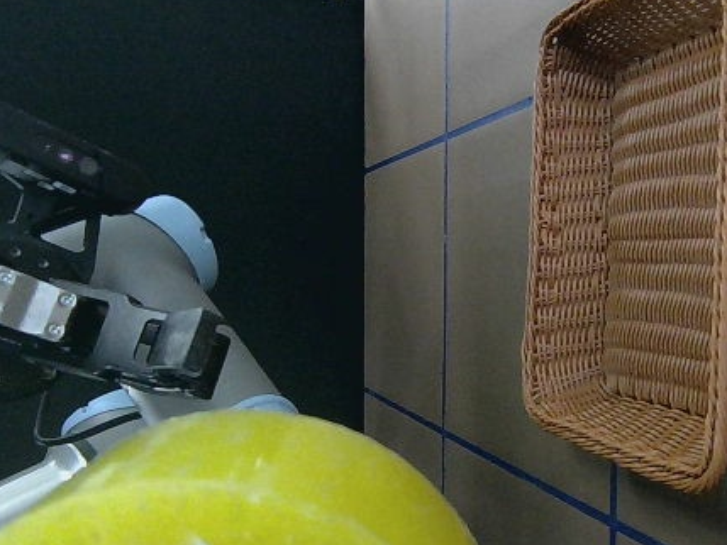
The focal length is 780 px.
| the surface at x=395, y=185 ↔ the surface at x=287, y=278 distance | 28.6 centimeters |
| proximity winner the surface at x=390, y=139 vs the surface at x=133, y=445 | the surface at x=133, y=445 |
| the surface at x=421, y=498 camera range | 11.8 centimeters |
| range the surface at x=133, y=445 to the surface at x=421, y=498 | 4.4 centimeters |
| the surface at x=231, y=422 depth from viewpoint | 12.5 centimeters |
